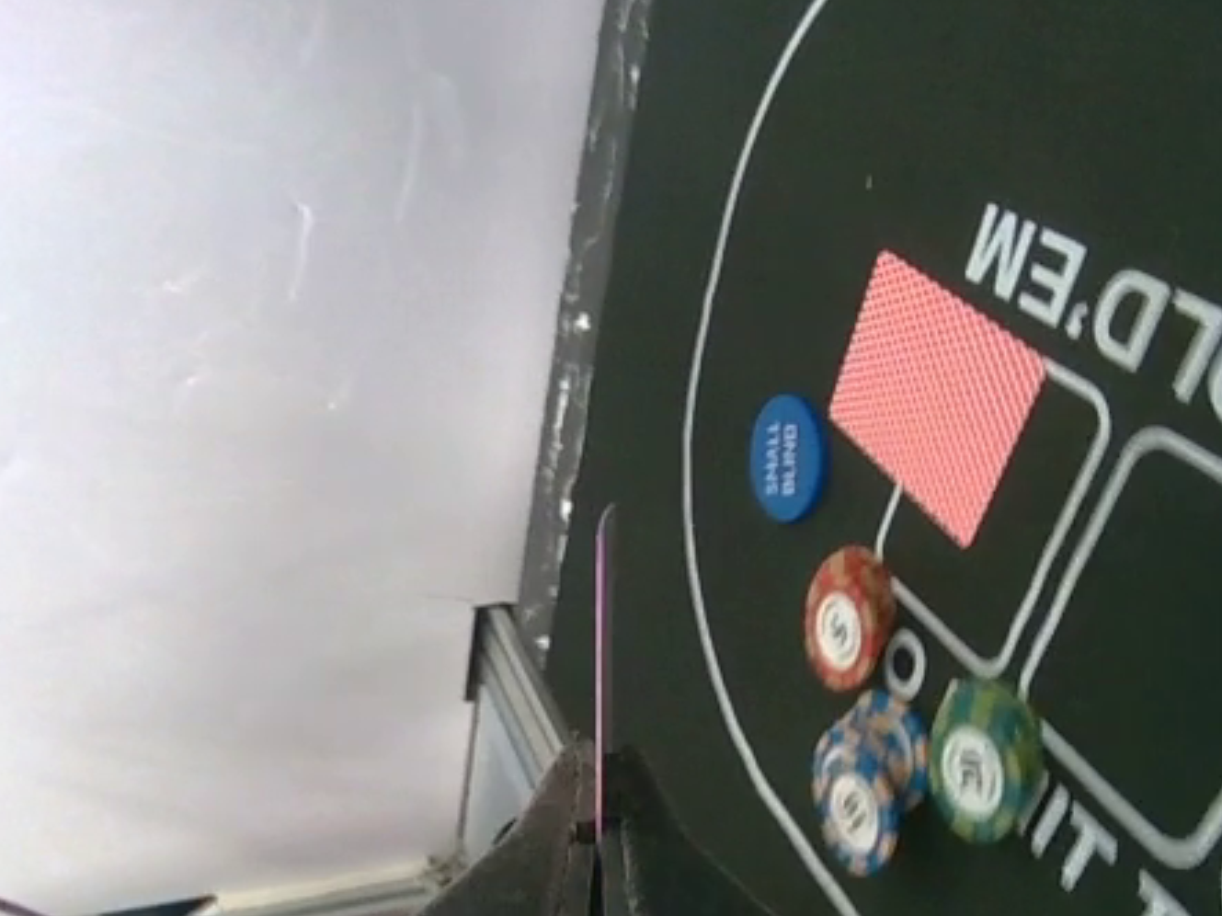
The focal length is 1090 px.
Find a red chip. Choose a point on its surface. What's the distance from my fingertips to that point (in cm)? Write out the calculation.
Where the fingertips would meet: at (602, 767), depth ≈ 14.9 cm
Red chip: at (848, 613), depth ≈ 37.2 cm
Ahead = object depth − fingertip depth = 37.2 − 14.9 = 22.3 cm
Right of the fingertips ≈ 8.2 cm
Down from the fingertips ≈ -2.3 cm
Total distance = √(ahead² + right² + down²) = √(22.3² + 8.2² + (-2.3)²) = 23.9 cm
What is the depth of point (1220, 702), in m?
0.261
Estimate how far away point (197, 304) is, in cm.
61.4
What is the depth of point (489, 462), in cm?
74.7
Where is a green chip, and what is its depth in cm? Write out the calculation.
Location: (983, 729)
Opposite edges: (986, 682), (986, 842)
Span in pixels = 842 − 682 = 160 px
Real span ≈ 4.8 cm
Distance from the camera = focal length × real span / span in pixels = 1090 × 4.8 / 160 = 32.7 cm
